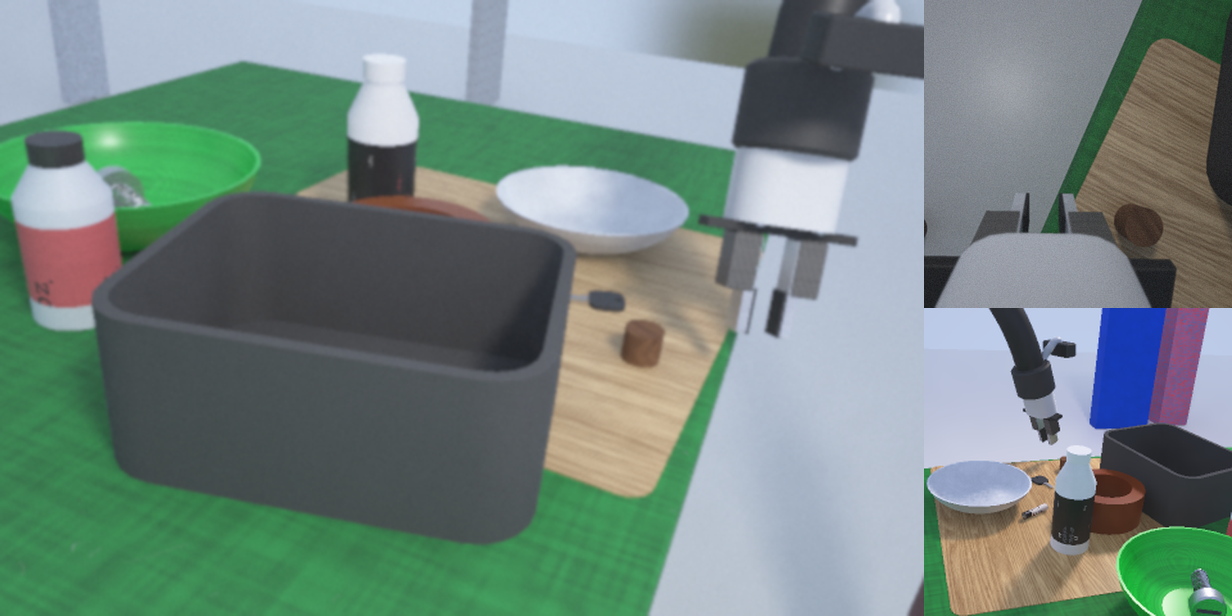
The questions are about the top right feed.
Q: The cylinder at pixel [1138, 225] or the spot at pixel [1131, 47], which one's closer? Answer in JSON.
A: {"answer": "cylinder at pixel [1138, 225]"}
Q: The spot at pixel [1115, 213] or the spot at pixel [984, 258], which one's closer? Answer in JSON.
A: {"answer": "spot at pixel [984, 258]"}
Q: The spot at pixel [1030, 130] or the spot at pixel [1228, 67], which one's closer? Answer in JSON.
A: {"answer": "spot at pixel [1228, 67]"}
Q: How far does the camera sit from the spot at pixel [972, 10] in cm? Answer in JSON.
A: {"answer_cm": 81.0}
Q: Need depth of the spot at pixel [1040, 122] from the camera. (Unit: cm) Answer in JSON.
A: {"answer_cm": 82.9}
